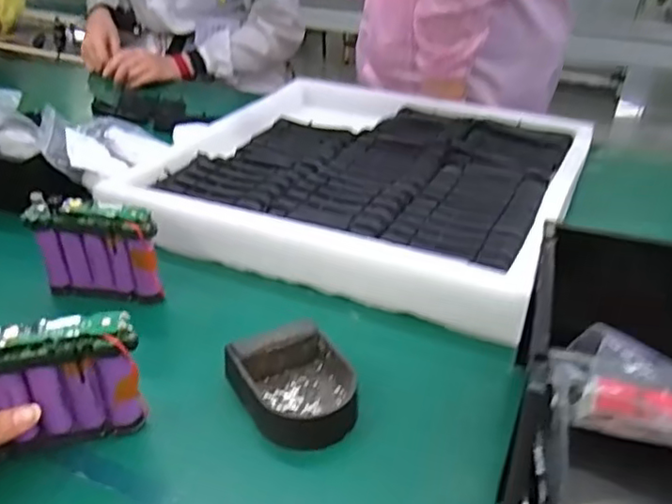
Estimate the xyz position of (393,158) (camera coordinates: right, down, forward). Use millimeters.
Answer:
(69, -113, 744)

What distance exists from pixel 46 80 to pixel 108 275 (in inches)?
61.59

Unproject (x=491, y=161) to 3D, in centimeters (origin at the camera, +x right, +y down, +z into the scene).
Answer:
(18.4, -10.8, 73.2)

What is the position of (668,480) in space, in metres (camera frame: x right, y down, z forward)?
(0.225, 0.154, 0.417)

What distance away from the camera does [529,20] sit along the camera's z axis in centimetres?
89.8

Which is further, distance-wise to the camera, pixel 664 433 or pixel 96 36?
pixel 96 36

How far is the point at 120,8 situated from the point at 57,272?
88.7 cm

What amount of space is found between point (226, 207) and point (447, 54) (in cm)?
43.3

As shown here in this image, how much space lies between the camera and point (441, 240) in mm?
575

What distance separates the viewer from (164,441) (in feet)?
1.417

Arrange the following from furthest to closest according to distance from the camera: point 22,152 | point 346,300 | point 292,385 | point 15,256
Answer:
point 15,256 > point 22,152 > point 346,300 > point 292,385

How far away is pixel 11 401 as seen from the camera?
1.295 feet

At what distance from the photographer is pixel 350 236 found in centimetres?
58.5

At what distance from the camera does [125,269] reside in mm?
553

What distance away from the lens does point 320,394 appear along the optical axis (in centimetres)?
45.8

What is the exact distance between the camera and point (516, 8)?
87.7 centimetres

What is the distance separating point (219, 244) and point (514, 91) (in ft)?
1.867

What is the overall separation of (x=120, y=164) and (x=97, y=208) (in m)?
0.196

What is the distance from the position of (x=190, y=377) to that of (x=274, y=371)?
0.233 ft

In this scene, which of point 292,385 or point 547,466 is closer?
point 547,466

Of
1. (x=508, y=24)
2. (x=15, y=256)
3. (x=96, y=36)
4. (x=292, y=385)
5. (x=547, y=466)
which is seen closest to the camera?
(x=547, y=466)

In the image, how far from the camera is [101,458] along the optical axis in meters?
0.415

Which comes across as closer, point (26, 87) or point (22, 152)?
point (22, 152)
